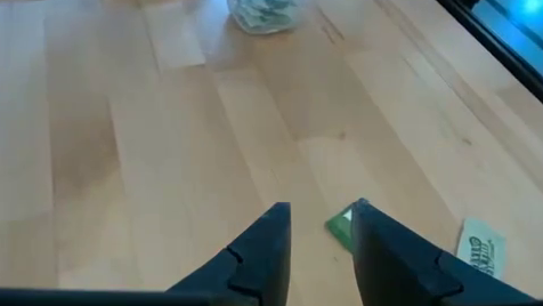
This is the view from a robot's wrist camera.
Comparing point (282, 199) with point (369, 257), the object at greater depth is point (282, 199).
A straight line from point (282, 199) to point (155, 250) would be 0.097 m long.
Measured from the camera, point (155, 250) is 0.245 m away.
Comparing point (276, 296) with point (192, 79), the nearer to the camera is point (276, 296).
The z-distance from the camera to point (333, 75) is 0.374 m.
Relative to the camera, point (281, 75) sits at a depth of 0.364 m.
